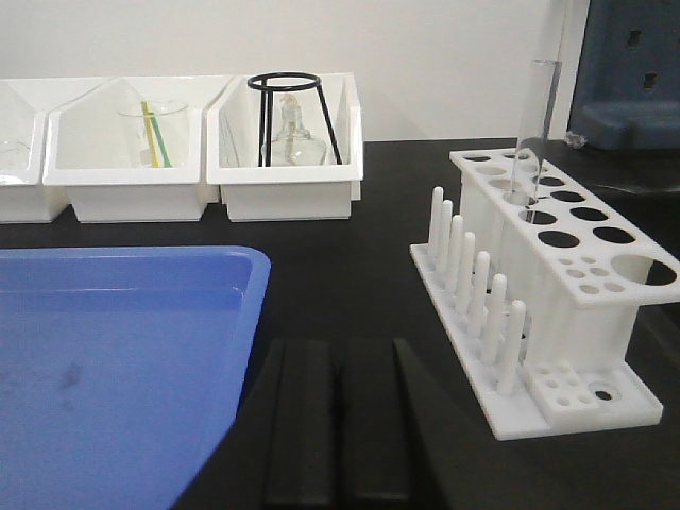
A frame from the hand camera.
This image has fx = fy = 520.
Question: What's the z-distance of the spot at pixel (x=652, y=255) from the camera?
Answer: About 29.0 centimeters

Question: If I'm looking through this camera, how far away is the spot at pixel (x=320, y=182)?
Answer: About 51.6 centimeters

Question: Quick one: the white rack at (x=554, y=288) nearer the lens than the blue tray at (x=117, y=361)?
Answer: Yes

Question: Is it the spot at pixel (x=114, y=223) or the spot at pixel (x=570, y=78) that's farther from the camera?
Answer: The spot at pixel (x=570, y=78)

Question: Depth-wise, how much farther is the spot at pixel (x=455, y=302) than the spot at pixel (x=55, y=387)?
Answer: About 5.7 centimeters

